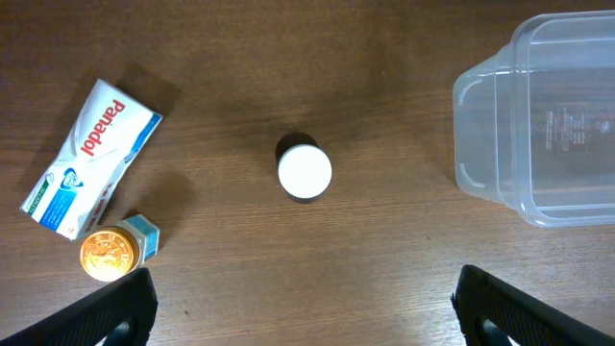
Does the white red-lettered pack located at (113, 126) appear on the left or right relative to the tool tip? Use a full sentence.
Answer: To line up with the white red-lettered pack, the gripper must shift left.
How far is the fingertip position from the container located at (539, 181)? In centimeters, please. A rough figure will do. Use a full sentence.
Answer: The gap from the gripper tips to the container located at (539, 181) is around 30 centimeters.
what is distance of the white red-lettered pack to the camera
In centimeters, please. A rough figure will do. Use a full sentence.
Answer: The white red-lettered pack sits 24 centimeters from the camera.
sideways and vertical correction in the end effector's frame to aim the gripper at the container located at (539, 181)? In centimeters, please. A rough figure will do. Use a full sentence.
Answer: The sideways and vertical offset from the gripper's axis to the container located at (539, 181) is 22 centimeters to the right and 7 centimeters down.
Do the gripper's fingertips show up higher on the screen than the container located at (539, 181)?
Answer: No.
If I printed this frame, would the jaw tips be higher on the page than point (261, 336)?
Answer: Yes.
